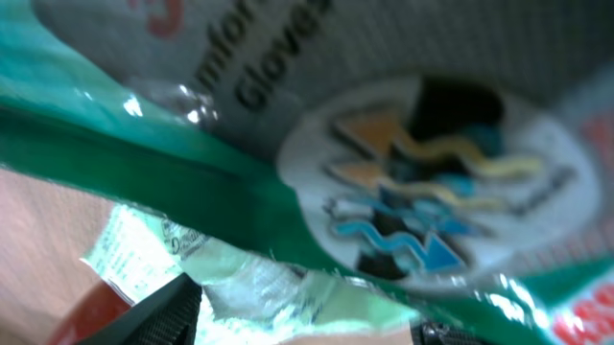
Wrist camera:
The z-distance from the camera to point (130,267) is 4 in.
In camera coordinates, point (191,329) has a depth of 3 in.
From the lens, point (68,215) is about 6 in away.
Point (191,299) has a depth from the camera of 3 in.
